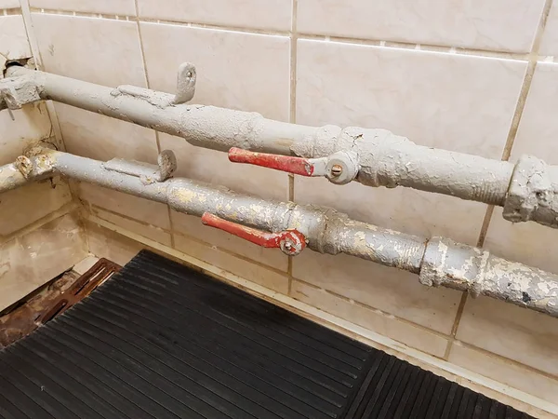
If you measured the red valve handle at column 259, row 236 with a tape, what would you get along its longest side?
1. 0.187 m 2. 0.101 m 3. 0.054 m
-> 2. 0.101 m
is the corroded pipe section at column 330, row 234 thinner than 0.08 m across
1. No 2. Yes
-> 2. Yes
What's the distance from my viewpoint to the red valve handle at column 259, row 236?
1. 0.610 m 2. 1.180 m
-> 1. 0.610 m
